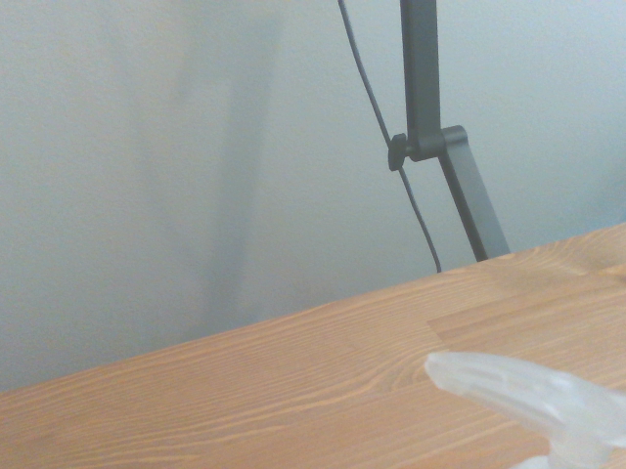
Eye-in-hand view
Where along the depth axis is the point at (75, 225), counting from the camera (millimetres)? 641
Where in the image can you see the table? (245, 390)
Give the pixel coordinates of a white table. Not visible
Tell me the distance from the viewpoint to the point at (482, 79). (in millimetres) 748
